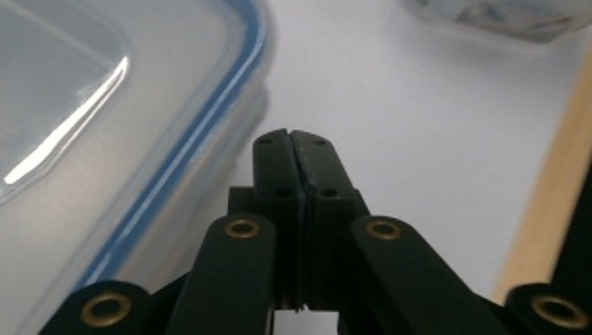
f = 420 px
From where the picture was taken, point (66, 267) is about 121 mm away.
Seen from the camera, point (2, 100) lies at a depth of 132 mm.
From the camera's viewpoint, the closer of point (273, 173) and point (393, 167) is point (273, 173).
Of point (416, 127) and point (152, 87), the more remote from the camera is point (416, 127).
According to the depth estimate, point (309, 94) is 164 mm from the camera.
